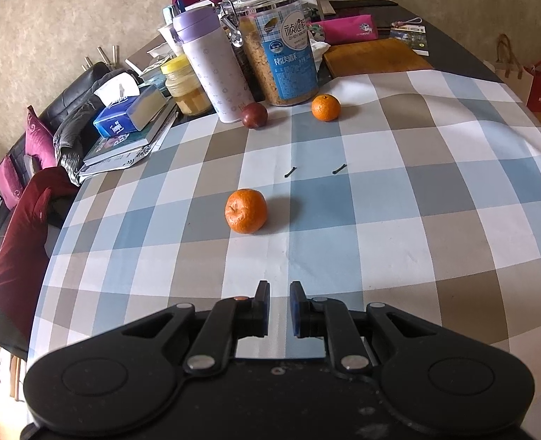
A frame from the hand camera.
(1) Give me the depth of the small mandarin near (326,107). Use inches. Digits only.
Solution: 11.9
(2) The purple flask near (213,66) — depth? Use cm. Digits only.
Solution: 30.8
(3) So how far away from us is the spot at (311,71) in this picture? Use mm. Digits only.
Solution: 329
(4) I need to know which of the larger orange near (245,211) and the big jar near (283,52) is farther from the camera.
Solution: big jar
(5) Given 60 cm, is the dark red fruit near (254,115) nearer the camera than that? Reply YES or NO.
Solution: YES
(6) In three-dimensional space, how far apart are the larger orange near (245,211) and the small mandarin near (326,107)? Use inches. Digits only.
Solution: 6.8
